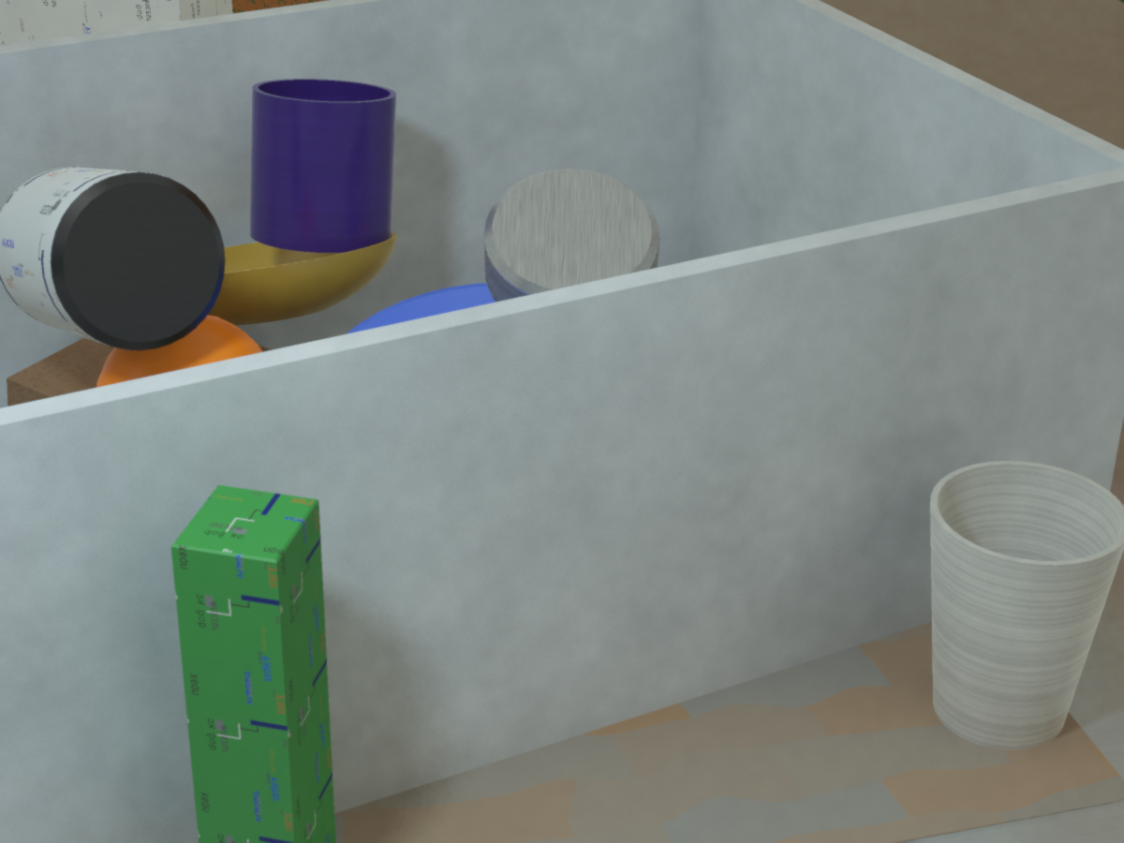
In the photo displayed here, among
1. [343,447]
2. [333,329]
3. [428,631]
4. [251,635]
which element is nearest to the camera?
[251,635]

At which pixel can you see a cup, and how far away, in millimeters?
(1013, 605), 850 millimeters

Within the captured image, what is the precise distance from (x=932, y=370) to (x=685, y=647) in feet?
0.555

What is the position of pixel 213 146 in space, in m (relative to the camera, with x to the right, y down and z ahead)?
(-0.195, -0.154, 1.115)

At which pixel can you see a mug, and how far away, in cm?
[321, 164], 101.5 cm

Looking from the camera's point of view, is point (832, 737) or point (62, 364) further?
point (62, 364)

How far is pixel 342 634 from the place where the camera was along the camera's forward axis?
0.812m

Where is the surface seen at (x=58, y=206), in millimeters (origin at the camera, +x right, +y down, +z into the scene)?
(-208, -89, 822)

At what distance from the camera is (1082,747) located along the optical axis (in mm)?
901

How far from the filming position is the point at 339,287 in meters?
1.028

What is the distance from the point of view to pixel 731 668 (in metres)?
0.931

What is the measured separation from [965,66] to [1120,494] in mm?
702

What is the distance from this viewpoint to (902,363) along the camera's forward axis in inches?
35.24

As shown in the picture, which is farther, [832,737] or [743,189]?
[743,189]

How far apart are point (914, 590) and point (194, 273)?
38.0 centimetres

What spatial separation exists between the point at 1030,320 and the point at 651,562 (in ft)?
0.699

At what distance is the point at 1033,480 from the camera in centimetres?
90.8

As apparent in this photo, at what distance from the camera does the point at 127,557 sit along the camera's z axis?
746 millimetres

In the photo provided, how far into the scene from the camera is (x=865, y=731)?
90.9 cm
